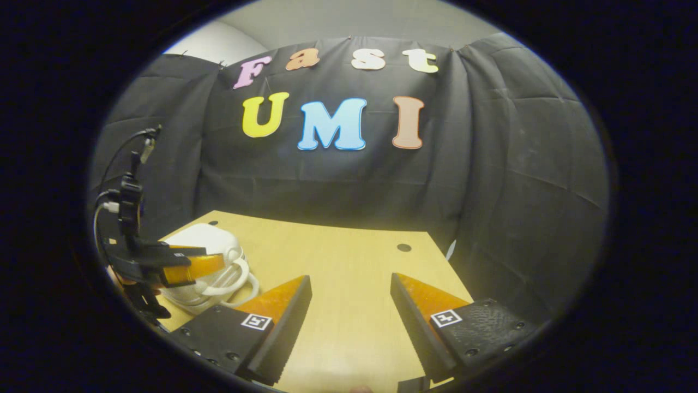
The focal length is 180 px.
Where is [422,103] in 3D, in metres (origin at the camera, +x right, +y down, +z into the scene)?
(0.357, -0.552, 0.674)

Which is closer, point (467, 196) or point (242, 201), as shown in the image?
point (467, 196)

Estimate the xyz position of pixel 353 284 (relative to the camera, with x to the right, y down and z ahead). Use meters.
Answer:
(0.006, 0.248, 0.415)

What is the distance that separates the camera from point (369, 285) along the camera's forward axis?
1.346 feet

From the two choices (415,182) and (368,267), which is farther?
(415,182)

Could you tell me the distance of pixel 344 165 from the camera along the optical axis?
80.5 centimetres

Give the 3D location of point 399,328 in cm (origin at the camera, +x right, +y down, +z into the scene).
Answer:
(10.5, 30.6, 26.2)

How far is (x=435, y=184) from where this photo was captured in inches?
30.20

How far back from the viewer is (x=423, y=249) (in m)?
0.58

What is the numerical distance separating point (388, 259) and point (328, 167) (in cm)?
54.3

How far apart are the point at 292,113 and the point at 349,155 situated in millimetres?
412

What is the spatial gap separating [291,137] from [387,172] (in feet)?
1.73

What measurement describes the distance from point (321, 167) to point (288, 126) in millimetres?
318

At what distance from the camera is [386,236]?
0.69 metres

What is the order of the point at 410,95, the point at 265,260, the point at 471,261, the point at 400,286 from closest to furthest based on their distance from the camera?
the point at 400,286, the point at 265,260, the point at 471,261, the point at 410,95

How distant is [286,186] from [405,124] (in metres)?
0.69

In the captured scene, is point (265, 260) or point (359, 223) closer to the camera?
point (265, 260)

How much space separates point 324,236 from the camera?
660 mm

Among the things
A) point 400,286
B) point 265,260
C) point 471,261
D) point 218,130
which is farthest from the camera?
point 218,130

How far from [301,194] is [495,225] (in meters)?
0.93

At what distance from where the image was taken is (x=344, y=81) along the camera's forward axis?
69.0 centimetres

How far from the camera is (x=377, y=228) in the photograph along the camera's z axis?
0.87 meters

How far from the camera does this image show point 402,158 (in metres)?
0.77
